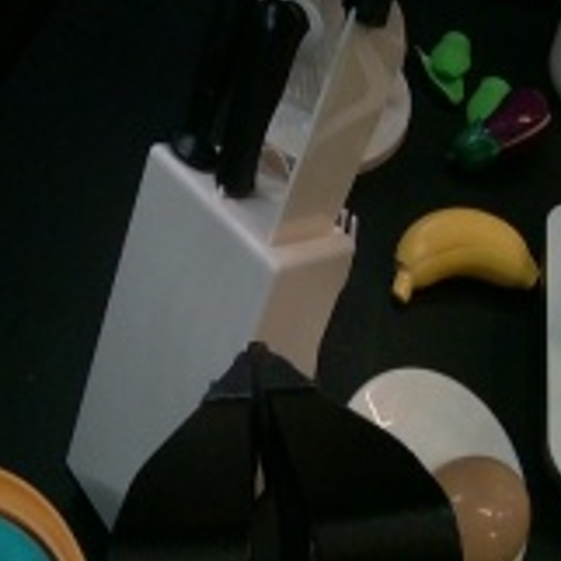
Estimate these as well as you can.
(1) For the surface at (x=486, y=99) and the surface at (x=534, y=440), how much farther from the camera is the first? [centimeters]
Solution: 13.4 cm
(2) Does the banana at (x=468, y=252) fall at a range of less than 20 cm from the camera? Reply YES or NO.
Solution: NO
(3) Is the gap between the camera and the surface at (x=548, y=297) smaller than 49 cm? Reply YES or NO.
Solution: YES
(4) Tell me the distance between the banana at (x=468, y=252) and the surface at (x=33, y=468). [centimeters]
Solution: 26.9 cm
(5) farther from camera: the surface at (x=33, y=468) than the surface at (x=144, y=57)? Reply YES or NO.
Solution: NO
